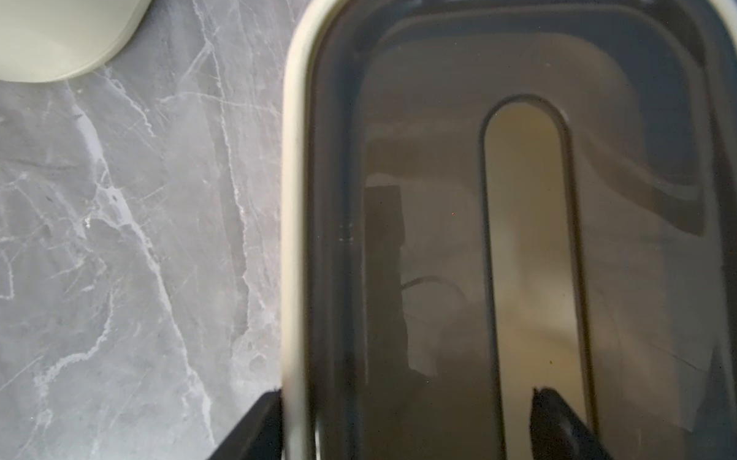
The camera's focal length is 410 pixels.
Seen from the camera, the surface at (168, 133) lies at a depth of 17.2 centimeters.
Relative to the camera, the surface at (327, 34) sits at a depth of 9.1 centimeters.
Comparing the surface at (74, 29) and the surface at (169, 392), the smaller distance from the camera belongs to the surface at (74, 29).
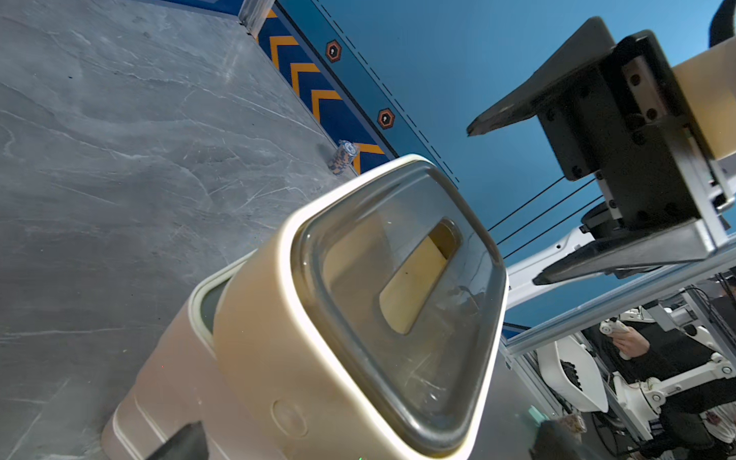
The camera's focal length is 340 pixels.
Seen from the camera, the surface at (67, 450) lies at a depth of 27.7 centimeters.
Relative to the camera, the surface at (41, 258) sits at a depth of 33.6 centimeters.
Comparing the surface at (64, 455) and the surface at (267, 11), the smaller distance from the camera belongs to the surface at (64, 455).
